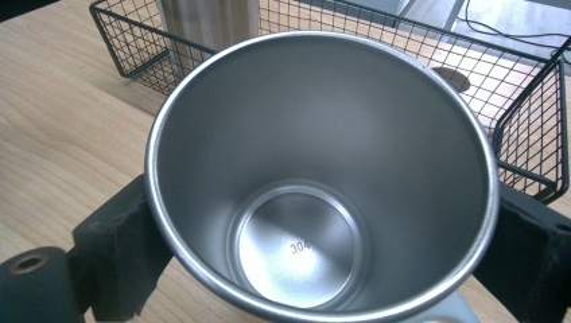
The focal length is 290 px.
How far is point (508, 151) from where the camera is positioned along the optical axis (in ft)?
0.88

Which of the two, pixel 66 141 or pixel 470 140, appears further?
pixel 66 141

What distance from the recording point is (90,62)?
1.123 feet

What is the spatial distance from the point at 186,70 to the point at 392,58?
0.734 ft

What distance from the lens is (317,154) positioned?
0.390ft

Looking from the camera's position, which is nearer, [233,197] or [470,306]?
[233,197]

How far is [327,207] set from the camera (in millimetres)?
127

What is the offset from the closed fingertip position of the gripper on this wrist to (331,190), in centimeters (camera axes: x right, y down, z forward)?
(1.2, 0.4, 1.6)

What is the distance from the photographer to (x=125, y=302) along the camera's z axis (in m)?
0.07

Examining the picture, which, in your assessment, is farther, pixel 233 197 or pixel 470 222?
pixel 233 197

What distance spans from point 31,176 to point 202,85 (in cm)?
24.5

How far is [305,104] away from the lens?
0.10m

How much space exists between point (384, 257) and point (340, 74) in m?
0.06

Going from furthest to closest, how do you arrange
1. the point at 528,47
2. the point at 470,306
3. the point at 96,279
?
1. the point at 528,47
2. the point at 470,306
3. the point at 96,279

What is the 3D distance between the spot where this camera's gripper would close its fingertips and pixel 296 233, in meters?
0.02

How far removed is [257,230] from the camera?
120mm

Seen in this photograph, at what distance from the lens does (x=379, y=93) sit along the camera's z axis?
94mm

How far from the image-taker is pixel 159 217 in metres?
0.06

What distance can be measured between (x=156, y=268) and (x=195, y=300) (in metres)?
0.13

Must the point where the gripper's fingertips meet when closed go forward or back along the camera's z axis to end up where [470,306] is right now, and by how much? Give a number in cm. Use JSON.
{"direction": "forward", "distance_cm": 7.2}

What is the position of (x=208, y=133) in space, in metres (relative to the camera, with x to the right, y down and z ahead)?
(-0.024, -0.009, 0.090)

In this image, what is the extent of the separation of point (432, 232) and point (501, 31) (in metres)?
2.19

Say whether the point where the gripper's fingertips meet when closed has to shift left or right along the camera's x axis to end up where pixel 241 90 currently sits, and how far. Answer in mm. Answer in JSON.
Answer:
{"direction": "left", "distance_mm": 23}

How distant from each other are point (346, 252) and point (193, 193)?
0.07m

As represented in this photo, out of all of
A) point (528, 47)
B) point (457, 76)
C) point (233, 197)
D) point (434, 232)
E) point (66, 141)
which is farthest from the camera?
point (528, 47)

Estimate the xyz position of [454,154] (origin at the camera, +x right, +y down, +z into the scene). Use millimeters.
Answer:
(48, -2, 81)

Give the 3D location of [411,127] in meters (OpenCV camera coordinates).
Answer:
(0.040, -0.011, 0.092)
